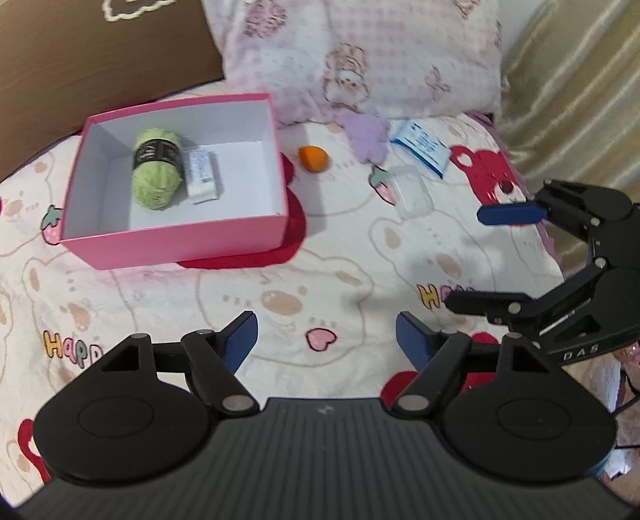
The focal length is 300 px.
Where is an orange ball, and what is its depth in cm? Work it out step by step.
Pixel: (312, 158)
Endpoints: (298, 159), (329, 159)
Apparent size = 329 - 298 = 31 px
Real size ≈ 5.0 cm
Depth = focal length × real size / apparent size = 300 × 5.0 / 31 = 48.4 cm
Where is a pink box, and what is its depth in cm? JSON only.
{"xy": [180, 240], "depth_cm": 31.7}
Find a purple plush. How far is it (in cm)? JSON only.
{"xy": [366, 136], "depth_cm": 49.4}
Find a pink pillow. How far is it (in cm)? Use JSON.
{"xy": [360, 56], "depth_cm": 46.0}
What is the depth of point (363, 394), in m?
0.361
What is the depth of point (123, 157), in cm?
40.9
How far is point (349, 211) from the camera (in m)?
0.471
